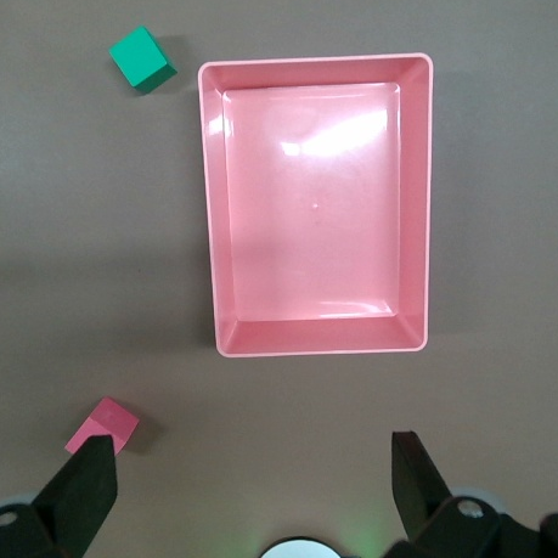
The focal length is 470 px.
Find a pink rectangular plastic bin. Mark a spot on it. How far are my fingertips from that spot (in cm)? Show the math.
Where the fingertips would meet: at (253, 439), depth ~ 16.4 cm
Pink rectangular plastic bin: at (314, 339), depth ~ 57.0 cm
Ahead = object depth - fingertip depth = 57.0 - 16.4 = 40.6 cm
Right of the fingertips ~ 4.6 cm
Down from the fingertips ~ 2.7 cm
Total distance = sqrt(ahead**2 + right**2 + down**2) = sqrt(40.6**2 + 4.6**2 + 2.7**2) = 40.9 cm
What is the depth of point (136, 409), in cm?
66.6
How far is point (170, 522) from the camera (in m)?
0.705
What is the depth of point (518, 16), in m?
0.549
